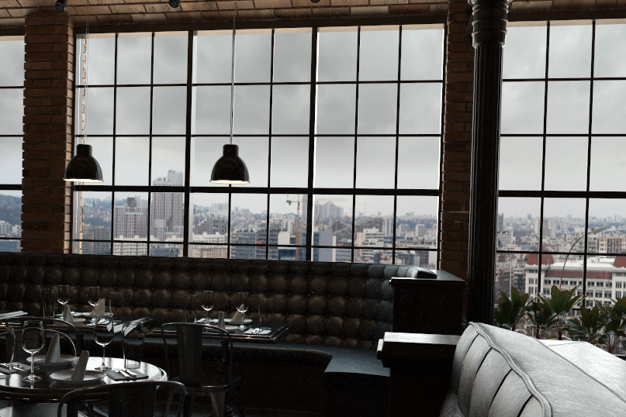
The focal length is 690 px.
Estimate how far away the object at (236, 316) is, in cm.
511.9
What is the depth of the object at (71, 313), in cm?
535.0
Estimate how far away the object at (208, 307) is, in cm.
493.4
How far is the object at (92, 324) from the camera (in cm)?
482.0
